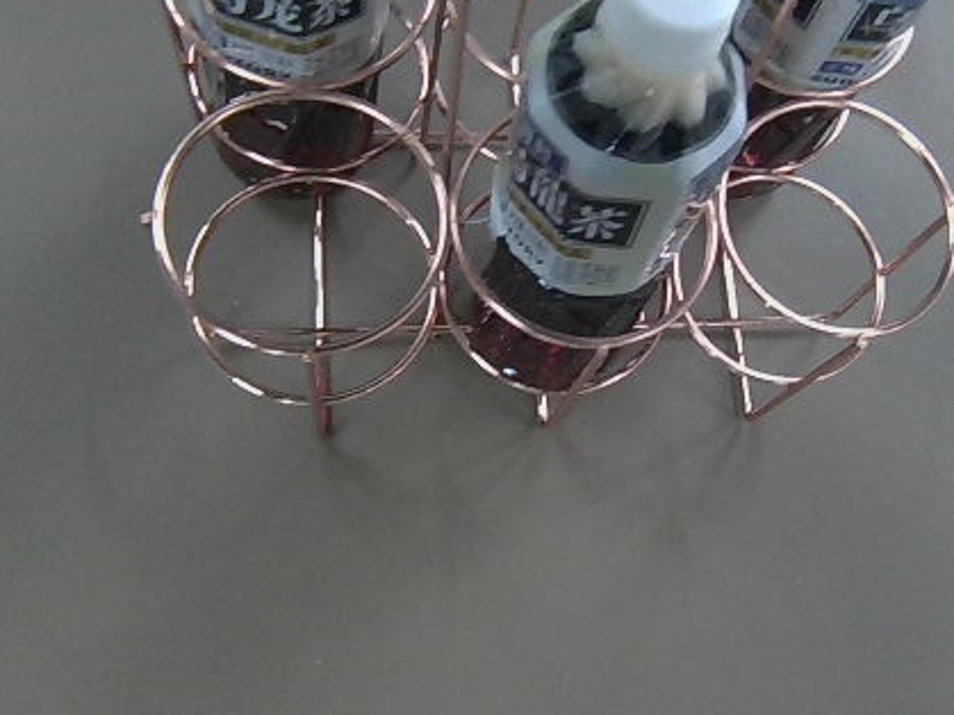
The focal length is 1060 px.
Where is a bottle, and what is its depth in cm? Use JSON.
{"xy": [629, 119], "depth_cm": 26.1}
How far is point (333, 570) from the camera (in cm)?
40.4
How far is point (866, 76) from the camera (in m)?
0.371
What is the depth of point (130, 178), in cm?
43.5
